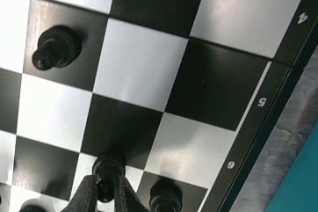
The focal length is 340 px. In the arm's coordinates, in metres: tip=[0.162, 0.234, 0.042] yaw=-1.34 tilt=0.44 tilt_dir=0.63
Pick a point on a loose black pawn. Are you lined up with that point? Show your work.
Loose black pawn: pixel (54, 47)
Going straight down, the gripper lands at: (108, 172)
Offset right in the image: about -0.019 m
Offset up in the image: about 0.057 m
Image right, in the arm's axes = (cos(yaw), sin(yaw)) = (cos(-1.34), sin(-1.34)) = (0.229, -0.973)
Image up, in the arm's axes = (-sin(yaw), cos(yaw)) = (0.973, 0.229)
Move = offset right * image right + offset up * image up = -0.019 * (0.229, -0.973) + 0.057 * (0.973, 0.229) = (0.051, 0.032) m
Goal = tip + move = (0.162, 0.234) + (0.051, 0.032) = (0.213, 0.266) m
Length of the move = sqrt(0.051^2 + 0.032^2) = 0.060 m
Lined up (within 0.02 m)? 0.060 >= 0.02, so no
